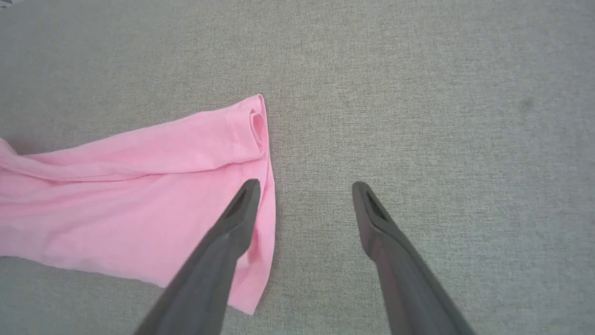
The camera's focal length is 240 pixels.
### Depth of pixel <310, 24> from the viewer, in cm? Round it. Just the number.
20

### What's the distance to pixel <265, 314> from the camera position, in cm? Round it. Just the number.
16

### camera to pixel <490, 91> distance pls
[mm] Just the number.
159

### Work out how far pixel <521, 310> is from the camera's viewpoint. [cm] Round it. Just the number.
13

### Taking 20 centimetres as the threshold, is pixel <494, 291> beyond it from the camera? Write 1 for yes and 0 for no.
0

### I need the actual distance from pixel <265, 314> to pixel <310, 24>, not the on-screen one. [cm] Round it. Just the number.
23

